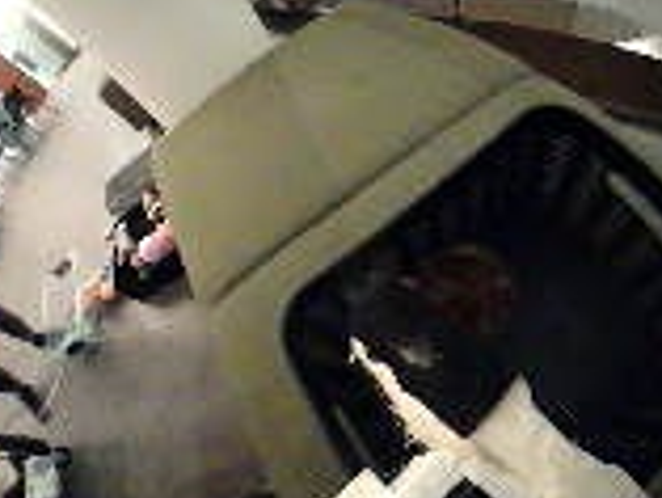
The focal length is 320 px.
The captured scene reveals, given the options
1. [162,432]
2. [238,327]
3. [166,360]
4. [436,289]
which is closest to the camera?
[436,289]

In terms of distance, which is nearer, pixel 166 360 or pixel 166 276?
pixel 166 360

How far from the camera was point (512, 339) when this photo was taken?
332 millimetres

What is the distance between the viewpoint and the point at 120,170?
1.418m

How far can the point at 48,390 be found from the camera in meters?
1.150

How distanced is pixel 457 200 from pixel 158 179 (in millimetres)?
701

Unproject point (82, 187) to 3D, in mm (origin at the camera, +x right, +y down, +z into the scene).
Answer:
(-2031, -581, 2124)

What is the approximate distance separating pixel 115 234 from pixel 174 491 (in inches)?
42.57

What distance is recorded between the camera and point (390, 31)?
26.34 inches

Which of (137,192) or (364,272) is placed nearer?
(364,272)

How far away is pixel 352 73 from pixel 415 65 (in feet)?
0.428

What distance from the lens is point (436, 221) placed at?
0.317 meters

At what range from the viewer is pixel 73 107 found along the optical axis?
353.9 cm

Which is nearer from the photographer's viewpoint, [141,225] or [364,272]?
[364,272]

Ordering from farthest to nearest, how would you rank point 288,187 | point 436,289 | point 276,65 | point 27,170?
1. point 27,170
2. point 276,65
3. point 288,187
4. point 436,289

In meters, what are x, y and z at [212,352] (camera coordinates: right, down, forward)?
(-0.396, 0.350, 0.984)

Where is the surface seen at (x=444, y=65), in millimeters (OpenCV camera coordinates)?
(228, -354, 565)

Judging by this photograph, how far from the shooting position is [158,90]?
0.938 metres

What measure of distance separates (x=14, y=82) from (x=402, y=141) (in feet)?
23.784

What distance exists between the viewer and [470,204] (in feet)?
1.098

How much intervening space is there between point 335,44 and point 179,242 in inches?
23.43

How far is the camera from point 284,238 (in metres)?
0.502

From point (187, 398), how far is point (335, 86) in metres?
1.031
